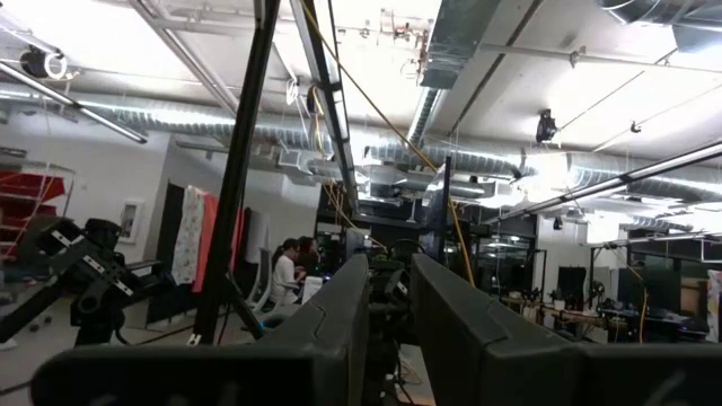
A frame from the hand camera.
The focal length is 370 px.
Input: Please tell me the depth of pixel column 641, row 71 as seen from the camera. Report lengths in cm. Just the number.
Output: 325.2
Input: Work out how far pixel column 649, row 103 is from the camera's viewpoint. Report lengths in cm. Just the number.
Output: 366.0
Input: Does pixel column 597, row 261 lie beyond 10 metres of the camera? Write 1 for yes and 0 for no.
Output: 0
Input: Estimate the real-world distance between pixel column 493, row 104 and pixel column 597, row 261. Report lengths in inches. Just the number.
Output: 121.5
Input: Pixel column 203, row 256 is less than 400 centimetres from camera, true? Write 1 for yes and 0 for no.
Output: 0
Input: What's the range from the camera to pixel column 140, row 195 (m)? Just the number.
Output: 5.008
